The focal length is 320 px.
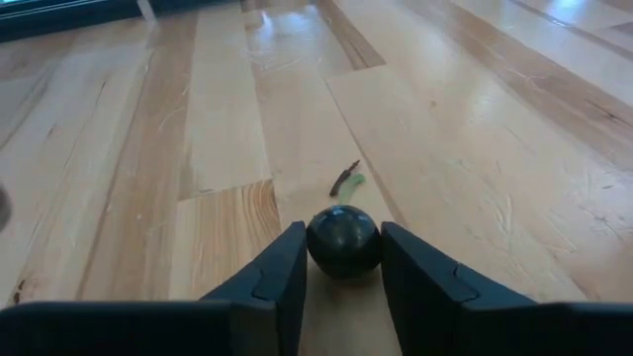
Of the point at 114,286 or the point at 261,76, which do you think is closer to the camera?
the point at 114,286

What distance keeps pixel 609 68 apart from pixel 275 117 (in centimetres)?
19.0

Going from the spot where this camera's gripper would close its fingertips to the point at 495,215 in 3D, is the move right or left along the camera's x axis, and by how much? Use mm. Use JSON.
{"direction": "right", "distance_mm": 57}

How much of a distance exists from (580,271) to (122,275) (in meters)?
0.16

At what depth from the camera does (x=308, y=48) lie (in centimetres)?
23.8

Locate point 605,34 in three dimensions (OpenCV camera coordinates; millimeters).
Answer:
(187, -96, 206)

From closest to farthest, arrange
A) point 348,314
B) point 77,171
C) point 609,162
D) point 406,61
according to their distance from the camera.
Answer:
point 348,314, point 609,162, point 77,171, point 406,61

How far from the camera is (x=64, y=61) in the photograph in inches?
10.83

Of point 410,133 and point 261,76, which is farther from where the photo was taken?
point 261,76

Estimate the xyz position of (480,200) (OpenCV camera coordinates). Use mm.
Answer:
(64, 8, 126)

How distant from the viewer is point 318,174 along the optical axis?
14.6 cm

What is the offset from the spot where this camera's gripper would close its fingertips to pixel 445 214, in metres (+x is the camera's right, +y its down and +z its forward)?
(0.039, -0.006, 0.014)

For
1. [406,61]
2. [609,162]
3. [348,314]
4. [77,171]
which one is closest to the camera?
[348,314]

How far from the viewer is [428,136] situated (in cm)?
15.5

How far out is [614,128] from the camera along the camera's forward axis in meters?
0.14

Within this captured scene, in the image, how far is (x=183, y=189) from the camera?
0.488 ft

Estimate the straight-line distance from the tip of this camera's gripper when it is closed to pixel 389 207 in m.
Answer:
0.03

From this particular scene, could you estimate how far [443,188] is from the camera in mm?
132

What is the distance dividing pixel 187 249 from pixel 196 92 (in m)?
0.12

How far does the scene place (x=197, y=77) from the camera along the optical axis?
8.89 inches

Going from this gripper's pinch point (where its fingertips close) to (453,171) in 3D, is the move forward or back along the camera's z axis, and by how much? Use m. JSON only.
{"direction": "forward", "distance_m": 0.028}

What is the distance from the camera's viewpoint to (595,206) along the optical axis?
0.12 meters

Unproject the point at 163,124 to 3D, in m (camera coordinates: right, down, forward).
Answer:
(-0.092, -0.034, 0.189)

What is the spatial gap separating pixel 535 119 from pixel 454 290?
0.13 m

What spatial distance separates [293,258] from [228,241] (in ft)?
0.19

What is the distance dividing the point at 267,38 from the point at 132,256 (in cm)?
20.1

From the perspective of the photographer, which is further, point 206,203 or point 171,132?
point 171,132
